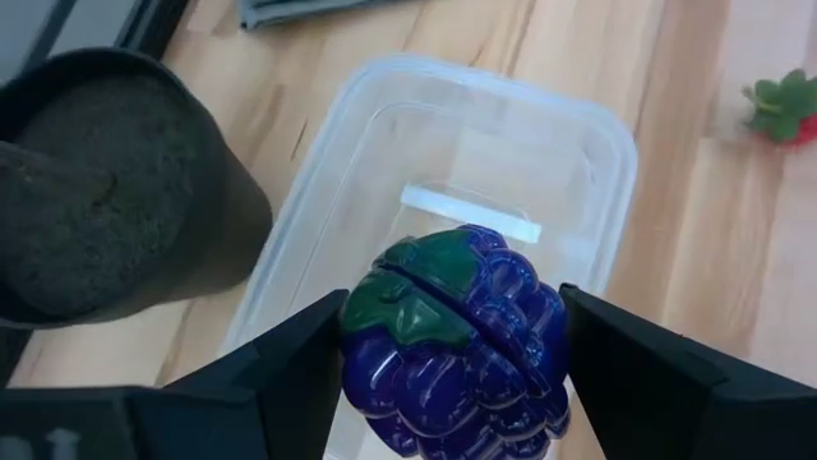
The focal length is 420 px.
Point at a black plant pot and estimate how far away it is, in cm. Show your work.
Pixel: (185, 268)
Edge pixels: (135, 54), (135, 311)
Span in the image = 311 − 54 = 257 px
Physical span ≈ 11.3 cm
Depth = focal length × physical span ÷ span in the image = 420 × 11.3 ÷ 257 = 18.5 cm
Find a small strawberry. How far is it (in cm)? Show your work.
Pixel: (784, 119)
Edge pixels: (779, 82), (779, 143)
Span in the image = 143 − 82 = 61 px
Physical span ≈ 3.2 cm
Depth = focal length × physical span ÷ span in the image = 420 × 3.2 ÷ 61 = 22.0 cm
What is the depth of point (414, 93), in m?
0.185
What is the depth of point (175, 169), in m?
0.179
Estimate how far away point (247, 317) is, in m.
0.157
